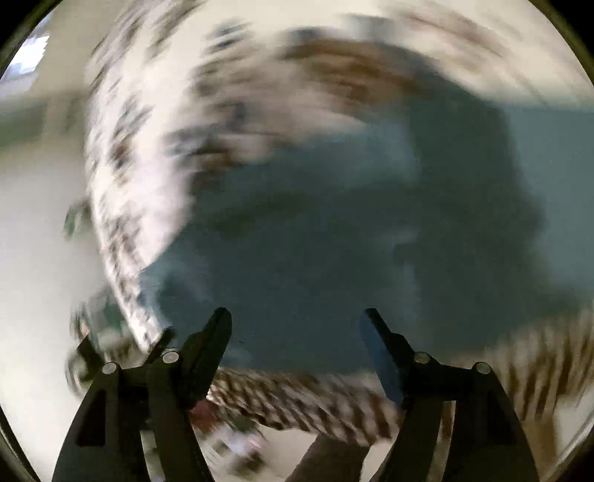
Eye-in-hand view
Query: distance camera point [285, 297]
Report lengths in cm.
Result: 24.2
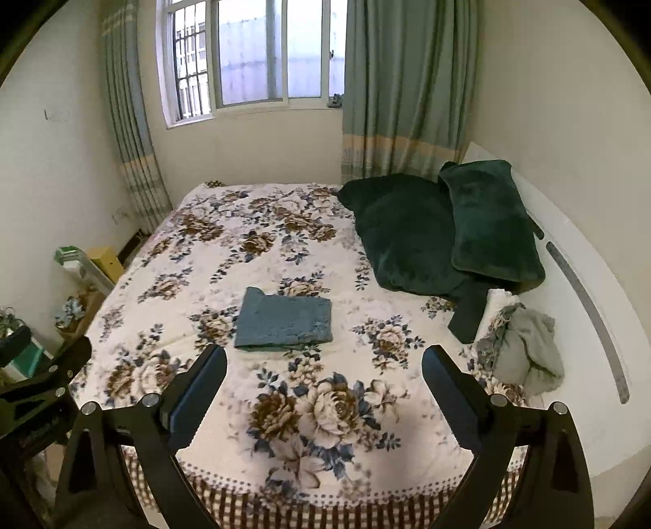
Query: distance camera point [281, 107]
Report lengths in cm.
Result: 148.1
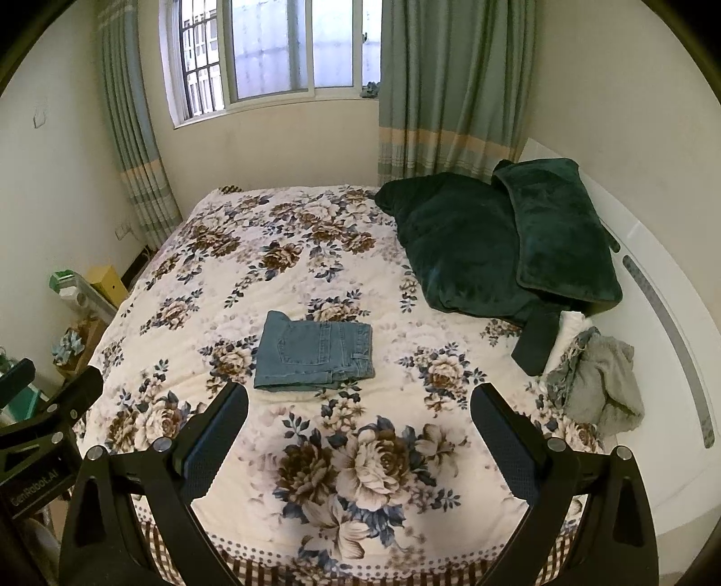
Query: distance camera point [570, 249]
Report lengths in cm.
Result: 72.5
